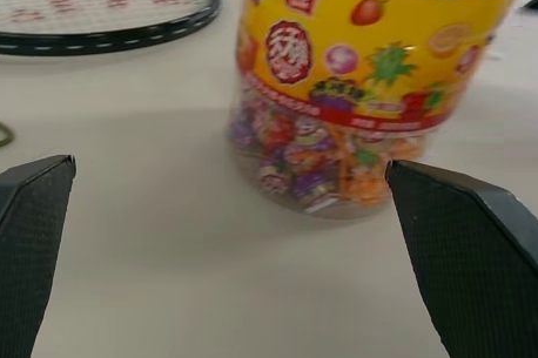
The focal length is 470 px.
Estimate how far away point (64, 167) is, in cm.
9.7
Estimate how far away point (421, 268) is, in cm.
8.8
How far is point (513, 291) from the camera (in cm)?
6.4
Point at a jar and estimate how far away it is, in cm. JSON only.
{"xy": [381, 33], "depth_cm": 19.2}
